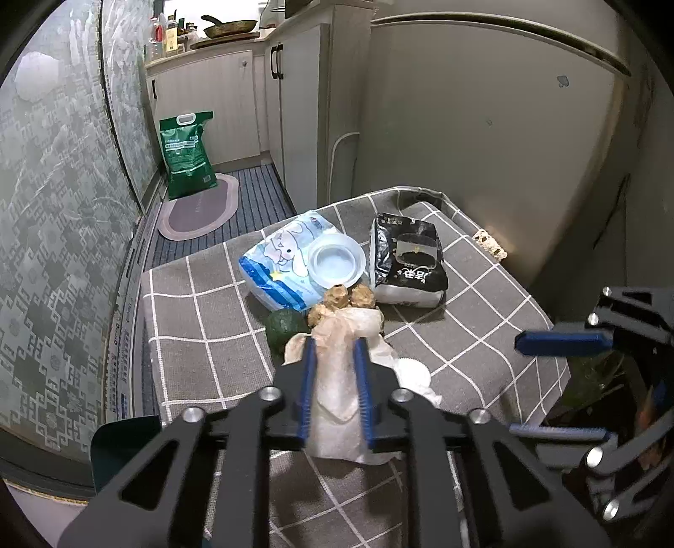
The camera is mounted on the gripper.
Which of these two is further from the camera: the spot at (134, 144), the blue tissue pack near (287, 261)? Tell me briefly.
The spot at (134, 144).
Which of these two is further from the camera: the dark green avocado near (287, 327), the black wipes pack near (407, 261)? Tell me briefly.
The black wipes pack.
Which of these two is further from the camera: the spot at (368, 209), the checked tablecloth near (202, 321)? Tell me briefly.
The spot at (368, 209).
